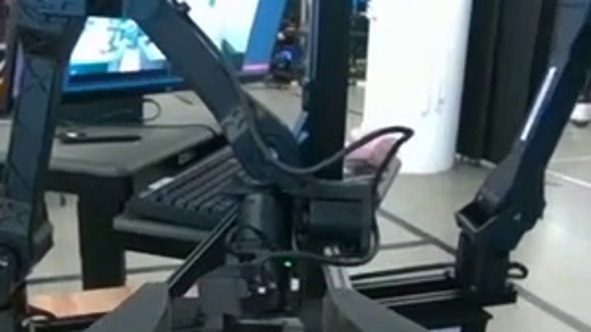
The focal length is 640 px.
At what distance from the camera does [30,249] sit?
0.609 m

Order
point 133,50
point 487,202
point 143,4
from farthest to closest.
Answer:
point 133,50 > point 487,202 > point 143,4

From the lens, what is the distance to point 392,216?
11.768 feet

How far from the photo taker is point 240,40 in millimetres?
1299

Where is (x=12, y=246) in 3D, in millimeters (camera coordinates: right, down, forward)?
(-283, 80, 604)

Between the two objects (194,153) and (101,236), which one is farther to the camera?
(194,153)

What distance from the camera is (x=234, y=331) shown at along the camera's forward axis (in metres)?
0.630

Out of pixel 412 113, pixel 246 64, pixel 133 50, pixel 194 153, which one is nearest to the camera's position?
pixel 133 50

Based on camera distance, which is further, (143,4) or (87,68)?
(87,68)

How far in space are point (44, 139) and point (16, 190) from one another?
0.194 ft

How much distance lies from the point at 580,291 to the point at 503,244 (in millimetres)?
2351

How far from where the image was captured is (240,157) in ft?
1.990

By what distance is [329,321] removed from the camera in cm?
10.7

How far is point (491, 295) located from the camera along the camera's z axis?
866mm

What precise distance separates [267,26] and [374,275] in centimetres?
66.8

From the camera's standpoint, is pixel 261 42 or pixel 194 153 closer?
pixel 194 153

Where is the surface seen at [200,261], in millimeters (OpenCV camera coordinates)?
(-109, 109, 720)

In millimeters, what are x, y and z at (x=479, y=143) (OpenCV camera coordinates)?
(1048, -126, 3970)

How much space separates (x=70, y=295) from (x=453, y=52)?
351.5cm

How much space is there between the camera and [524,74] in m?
3.857

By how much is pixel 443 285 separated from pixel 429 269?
48 mm

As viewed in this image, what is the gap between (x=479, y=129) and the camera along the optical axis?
3977 mm

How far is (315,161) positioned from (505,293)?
0.345m
